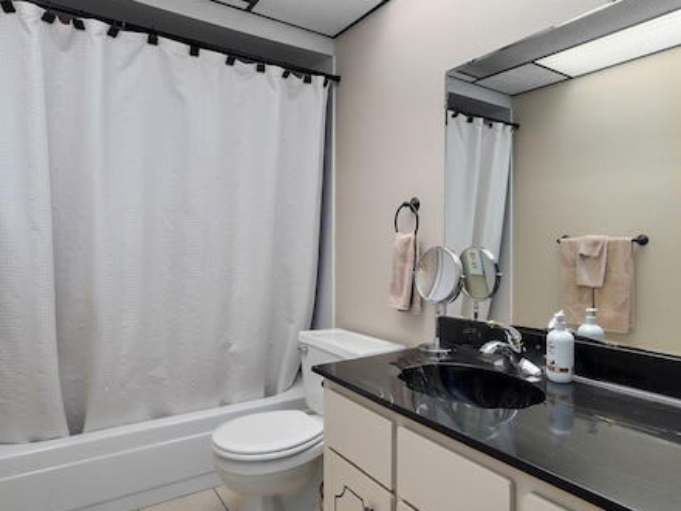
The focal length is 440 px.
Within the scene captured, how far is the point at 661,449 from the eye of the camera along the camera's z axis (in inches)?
32.7

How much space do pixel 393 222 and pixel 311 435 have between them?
1.05 metres

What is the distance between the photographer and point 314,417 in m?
2.10

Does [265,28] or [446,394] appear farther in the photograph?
[265,28]

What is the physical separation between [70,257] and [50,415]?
698 mm

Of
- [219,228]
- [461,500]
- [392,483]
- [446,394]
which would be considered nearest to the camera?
[461,500]

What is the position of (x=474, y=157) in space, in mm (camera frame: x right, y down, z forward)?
(549, -401, 1754)

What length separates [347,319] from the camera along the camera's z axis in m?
2.57

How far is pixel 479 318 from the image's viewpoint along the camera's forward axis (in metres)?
1.70

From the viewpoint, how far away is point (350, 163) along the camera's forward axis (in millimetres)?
2567

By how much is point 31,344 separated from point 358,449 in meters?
1.55

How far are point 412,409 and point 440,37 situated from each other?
61.3 inches

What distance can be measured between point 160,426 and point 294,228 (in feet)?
4.02

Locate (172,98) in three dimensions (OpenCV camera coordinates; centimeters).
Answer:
(-85, -80, 231)

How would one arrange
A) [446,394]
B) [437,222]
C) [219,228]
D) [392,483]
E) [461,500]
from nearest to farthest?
[461,500] → [392,483] → [446,394] → [437,222] → [219,228]

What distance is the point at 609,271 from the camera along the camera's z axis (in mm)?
1279

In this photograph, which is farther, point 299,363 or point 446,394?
point 299,363

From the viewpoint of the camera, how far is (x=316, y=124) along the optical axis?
2658 mm

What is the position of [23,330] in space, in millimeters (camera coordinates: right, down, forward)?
(-1335, 317, 1985)

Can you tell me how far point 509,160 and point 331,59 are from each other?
156 cm

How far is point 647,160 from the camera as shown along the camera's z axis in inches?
46.6

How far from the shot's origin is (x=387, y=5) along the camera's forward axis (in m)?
2.19

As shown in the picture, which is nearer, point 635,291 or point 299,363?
point 635,291
